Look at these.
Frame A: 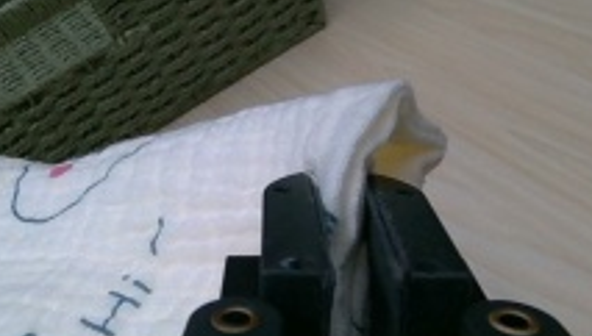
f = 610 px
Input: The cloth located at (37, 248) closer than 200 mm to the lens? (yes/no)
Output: yes
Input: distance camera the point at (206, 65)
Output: 410 mm
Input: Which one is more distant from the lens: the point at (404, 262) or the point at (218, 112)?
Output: the point at (218, 112)
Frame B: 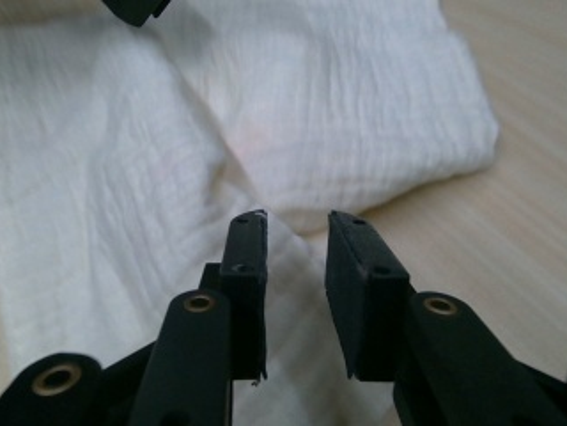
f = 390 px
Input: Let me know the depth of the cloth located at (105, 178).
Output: 167 mm
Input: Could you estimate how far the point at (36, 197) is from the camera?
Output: 172 mm
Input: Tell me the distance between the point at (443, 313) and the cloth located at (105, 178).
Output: 149 mm
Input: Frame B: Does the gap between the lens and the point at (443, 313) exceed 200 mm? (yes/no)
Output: no
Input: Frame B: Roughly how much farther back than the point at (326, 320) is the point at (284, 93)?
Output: 57 mm
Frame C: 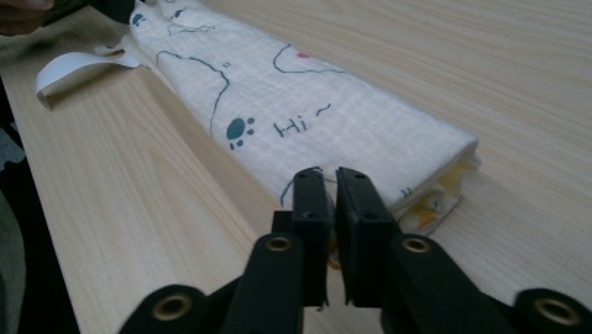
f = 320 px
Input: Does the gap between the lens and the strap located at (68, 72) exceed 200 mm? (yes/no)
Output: yes
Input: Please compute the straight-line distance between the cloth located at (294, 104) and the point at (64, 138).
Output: 179 mm
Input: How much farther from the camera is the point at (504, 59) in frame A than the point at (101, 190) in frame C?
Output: 204 mm
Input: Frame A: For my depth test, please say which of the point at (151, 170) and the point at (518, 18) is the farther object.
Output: the point at (518, 18)
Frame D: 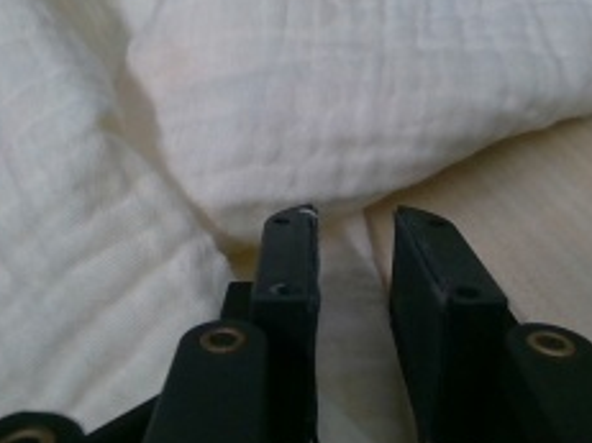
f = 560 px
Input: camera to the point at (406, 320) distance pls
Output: 86 mm
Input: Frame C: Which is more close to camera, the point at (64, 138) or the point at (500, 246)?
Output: the point at (500, 246)
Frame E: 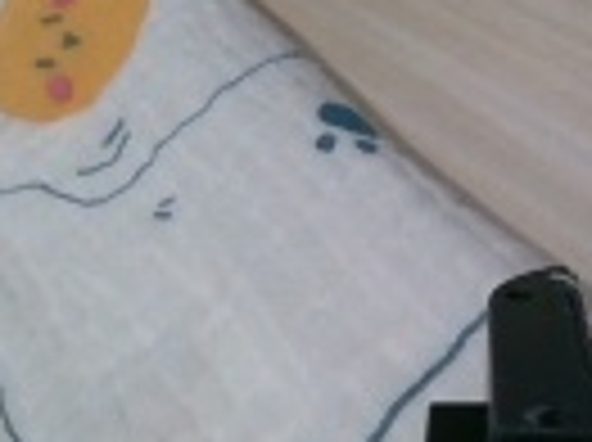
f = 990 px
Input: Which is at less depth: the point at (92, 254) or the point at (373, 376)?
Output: the point at (373, 376)
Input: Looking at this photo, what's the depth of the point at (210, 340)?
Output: 139 mm
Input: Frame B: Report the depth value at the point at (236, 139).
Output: 167 mm
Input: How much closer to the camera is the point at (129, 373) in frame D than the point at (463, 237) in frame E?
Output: 43 mm
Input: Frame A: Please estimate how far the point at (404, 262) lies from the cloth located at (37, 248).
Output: 90 mm
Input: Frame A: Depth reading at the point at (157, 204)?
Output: 124 mm
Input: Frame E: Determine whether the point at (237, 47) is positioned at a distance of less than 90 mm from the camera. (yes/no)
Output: no
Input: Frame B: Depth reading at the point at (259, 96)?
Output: 176 mm
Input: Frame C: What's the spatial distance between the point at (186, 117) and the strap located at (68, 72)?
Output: 127 mm
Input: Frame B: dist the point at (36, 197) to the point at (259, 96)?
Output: 114 mm
